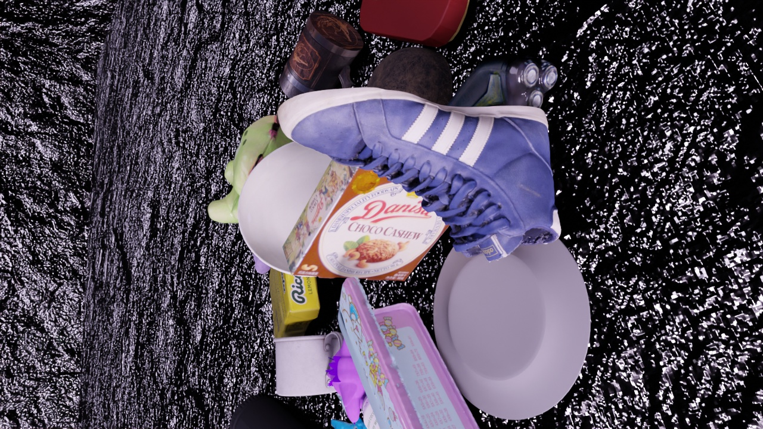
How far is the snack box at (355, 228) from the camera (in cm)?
54.2
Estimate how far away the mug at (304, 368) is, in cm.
66.6
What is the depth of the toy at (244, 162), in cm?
84.7
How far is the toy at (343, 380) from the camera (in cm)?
58.7
